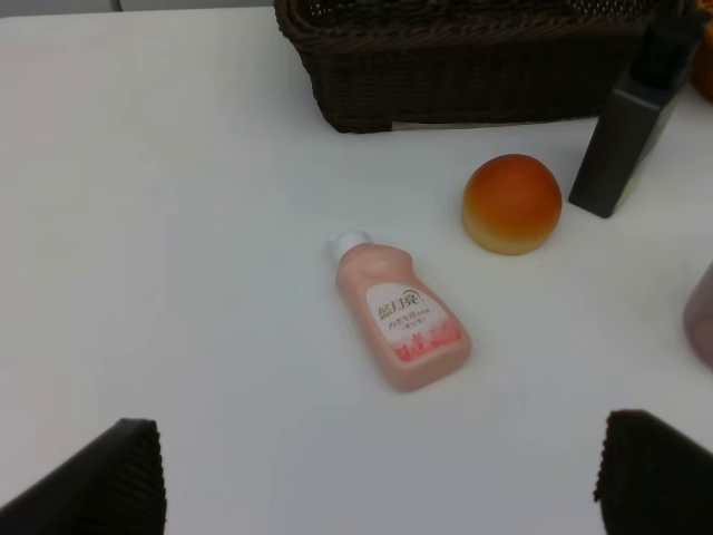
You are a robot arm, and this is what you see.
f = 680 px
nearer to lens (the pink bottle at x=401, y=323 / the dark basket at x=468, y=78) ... pink bottle
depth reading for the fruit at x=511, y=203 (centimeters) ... 44.8
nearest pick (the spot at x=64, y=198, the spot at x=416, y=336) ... spot at x=416, y=336
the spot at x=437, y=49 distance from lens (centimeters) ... 48.1
